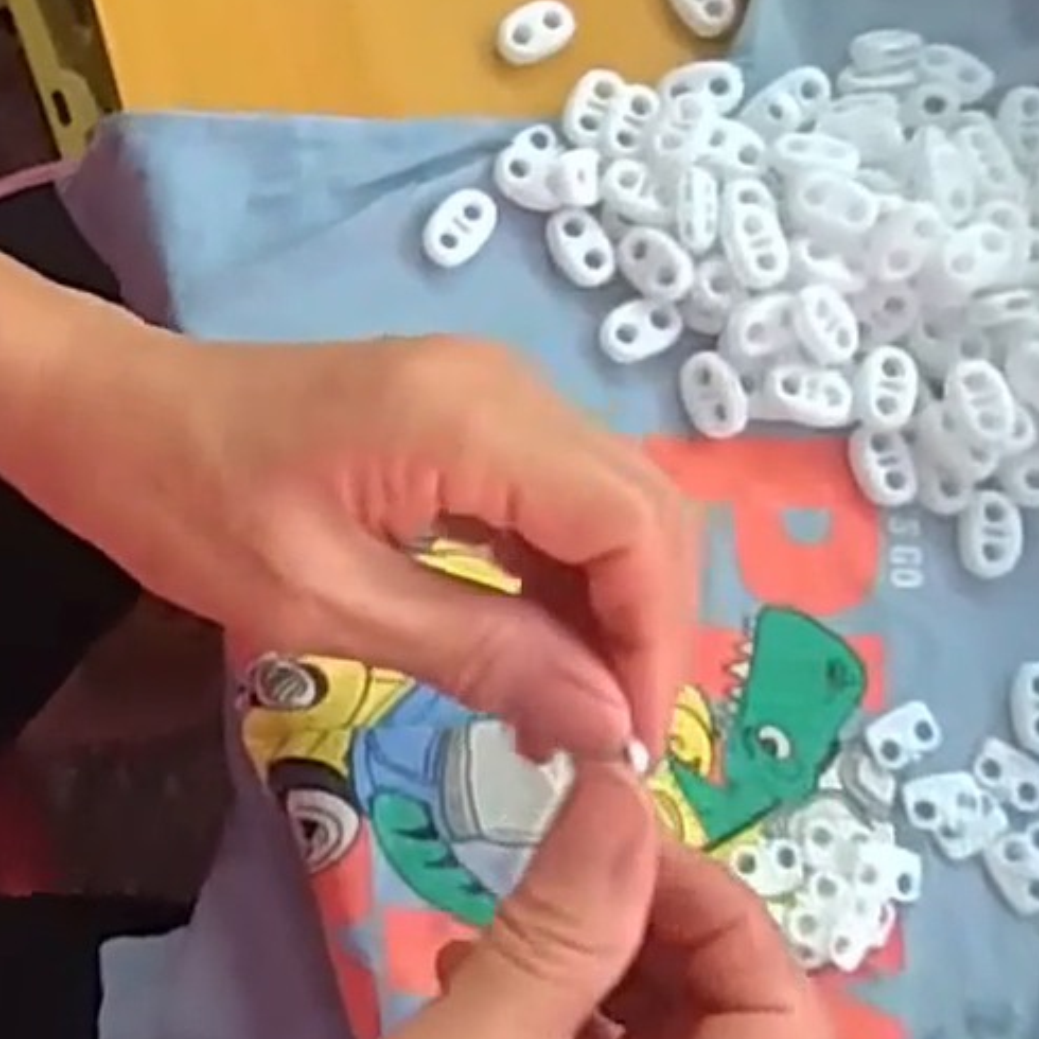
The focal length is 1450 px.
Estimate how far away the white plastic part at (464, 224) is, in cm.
38.5
